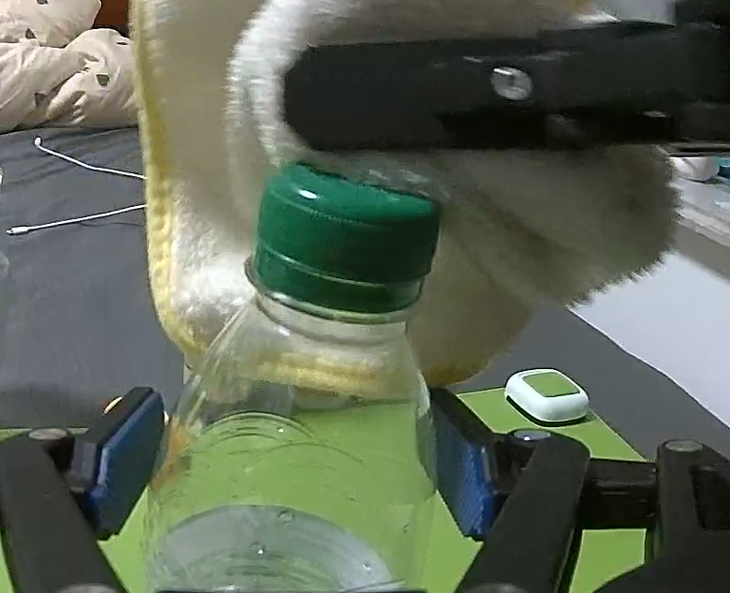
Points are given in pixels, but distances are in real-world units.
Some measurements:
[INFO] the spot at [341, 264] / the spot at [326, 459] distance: 0.033 m
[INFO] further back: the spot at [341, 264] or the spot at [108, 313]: the spot at [108, 313]
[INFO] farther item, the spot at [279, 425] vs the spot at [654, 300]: the spot at [654, 300]
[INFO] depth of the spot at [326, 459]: 0.116 m
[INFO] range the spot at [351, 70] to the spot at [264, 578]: 0.091 m
